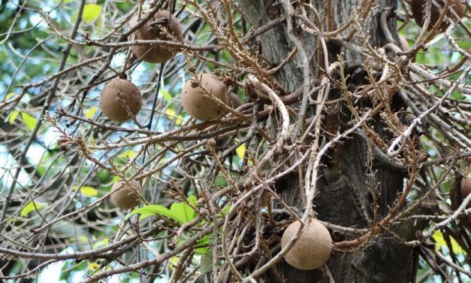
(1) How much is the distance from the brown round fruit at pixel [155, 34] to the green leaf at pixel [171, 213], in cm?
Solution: 63.7
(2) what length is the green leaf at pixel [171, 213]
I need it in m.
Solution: 0.220
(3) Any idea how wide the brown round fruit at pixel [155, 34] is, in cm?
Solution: 18.4
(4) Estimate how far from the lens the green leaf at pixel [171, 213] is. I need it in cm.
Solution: 330.5
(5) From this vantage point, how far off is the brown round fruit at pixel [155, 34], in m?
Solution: 3.495
